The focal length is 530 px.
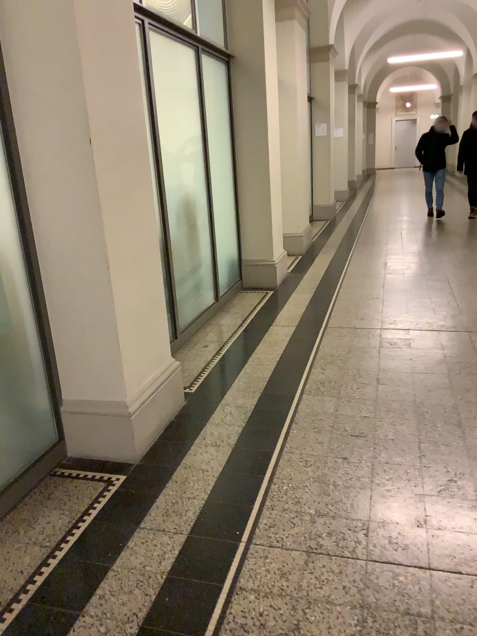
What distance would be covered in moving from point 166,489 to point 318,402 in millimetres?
1035

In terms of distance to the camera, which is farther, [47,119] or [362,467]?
[362,467]

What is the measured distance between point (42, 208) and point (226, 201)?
284 cm

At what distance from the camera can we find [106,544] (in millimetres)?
1922

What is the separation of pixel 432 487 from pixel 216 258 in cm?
299

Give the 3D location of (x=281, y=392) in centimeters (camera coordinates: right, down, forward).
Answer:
(25, 47, 305)

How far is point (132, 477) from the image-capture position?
2320 mm

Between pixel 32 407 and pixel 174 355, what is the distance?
4.21 ft

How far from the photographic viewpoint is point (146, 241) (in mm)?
2533

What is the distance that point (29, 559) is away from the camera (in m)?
1.86

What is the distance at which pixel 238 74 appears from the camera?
16.2 ft

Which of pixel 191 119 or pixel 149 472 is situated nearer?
pixel 149 472

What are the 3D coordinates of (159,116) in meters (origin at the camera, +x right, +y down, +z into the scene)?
(-0.52, -1.29, 3.52)

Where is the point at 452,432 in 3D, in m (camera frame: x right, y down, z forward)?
(1.01, 0.57, 2.48)

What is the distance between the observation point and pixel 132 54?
7.70ft

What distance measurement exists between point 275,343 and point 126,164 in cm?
187

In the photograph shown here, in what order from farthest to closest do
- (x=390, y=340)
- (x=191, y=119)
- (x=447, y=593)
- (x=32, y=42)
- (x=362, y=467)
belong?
(x=191, y=119)
(x=390, y=340)
(x=362, y=467)
(x=32, y=42)
(x=447, y=593)

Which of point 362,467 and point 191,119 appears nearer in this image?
point 362,467

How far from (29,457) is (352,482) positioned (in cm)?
138

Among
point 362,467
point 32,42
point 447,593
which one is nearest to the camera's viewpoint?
point 447,593

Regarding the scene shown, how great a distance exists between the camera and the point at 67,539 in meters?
1.95

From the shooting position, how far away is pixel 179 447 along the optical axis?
2.54m

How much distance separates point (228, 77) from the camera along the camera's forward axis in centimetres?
493
